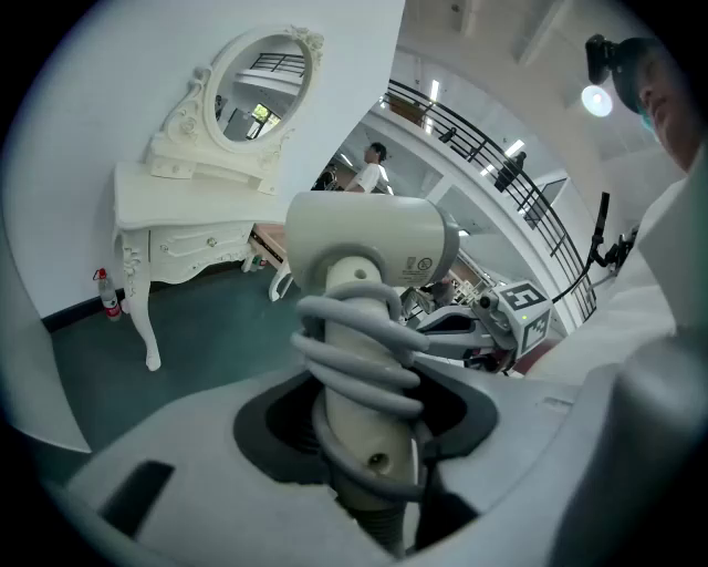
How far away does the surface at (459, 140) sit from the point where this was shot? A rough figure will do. 251 cm
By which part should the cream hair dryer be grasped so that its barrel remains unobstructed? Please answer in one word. Handle
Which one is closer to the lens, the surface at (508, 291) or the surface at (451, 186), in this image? The surface at (508, 291)
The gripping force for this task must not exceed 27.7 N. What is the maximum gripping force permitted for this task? The maximum permitted gripping force is 27.7 N.
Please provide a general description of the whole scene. A cream hair dryer with a grey cord wound around its handle occupies the centre of a wide-angle indoor view. To the left, an ornate white dressing table with an oval mirror stands on a green floor, with a bottle beside it. People are visible in the background and at the right, and a railed upper level curves across the right side of the view.
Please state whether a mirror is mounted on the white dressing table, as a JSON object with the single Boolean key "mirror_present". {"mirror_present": true}
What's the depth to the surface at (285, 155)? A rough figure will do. 98 cm
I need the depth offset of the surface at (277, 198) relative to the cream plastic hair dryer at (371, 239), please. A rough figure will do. 89 cm
